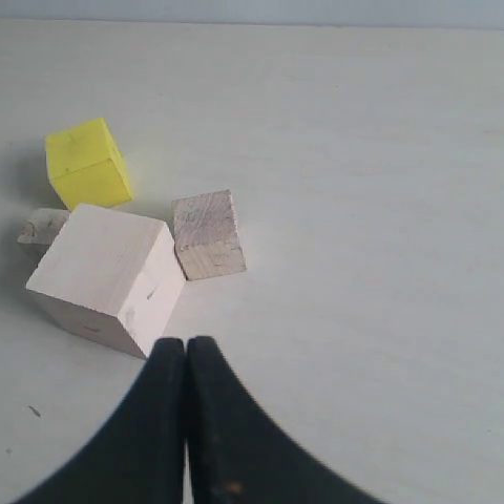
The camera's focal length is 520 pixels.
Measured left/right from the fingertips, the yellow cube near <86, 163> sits 7.9 centimetres left.
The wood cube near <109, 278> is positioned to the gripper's left.
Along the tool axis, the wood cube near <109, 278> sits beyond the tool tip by 22.6 centimetres.
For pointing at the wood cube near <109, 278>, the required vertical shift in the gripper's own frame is down.
